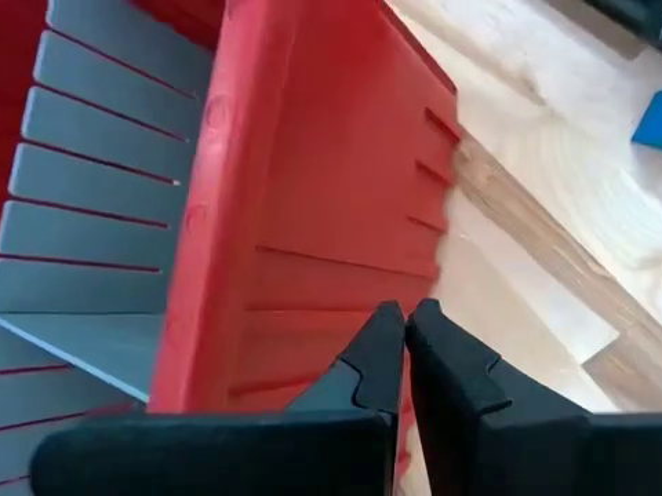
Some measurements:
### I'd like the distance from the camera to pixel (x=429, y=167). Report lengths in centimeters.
26.2 centimeters

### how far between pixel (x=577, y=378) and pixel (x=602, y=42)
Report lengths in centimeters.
20.3 centimeters

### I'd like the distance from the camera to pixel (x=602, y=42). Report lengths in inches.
10.2 inches

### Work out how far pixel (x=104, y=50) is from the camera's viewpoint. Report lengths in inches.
10.0 inches

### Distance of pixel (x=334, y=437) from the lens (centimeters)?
3.4 centimeters

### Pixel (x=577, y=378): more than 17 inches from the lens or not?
no

